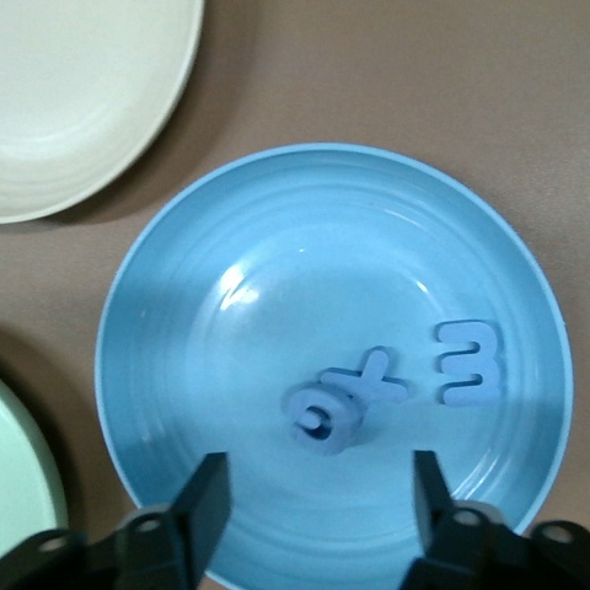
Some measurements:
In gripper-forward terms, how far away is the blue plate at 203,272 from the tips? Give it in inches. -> 2.3 in
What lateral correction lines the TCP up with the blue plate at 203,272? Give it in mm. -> 56 mm to the left
